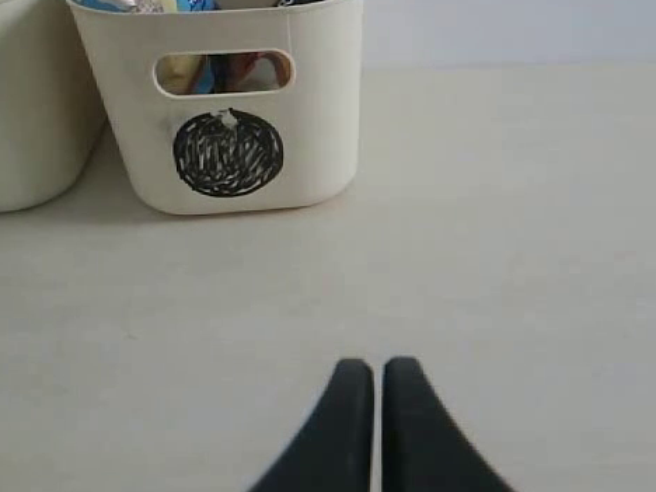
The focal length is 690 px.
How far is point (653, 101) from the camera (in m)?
0.61
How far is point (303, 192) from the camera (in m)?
0.46
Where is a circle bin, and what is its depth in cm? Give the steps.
Pixel: (254, 152)
Edges: (96, 75), (360, 53)
Apparent size = sqrt((360 - 96)^2 + (75 - 53)^2) = 265 px
Actual size ≈ 15.6 cm
Depth = focal length * actual size / apparent size = 690 * 15.6 / 265 = 40.6 cm
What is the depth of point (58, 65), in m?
0.45
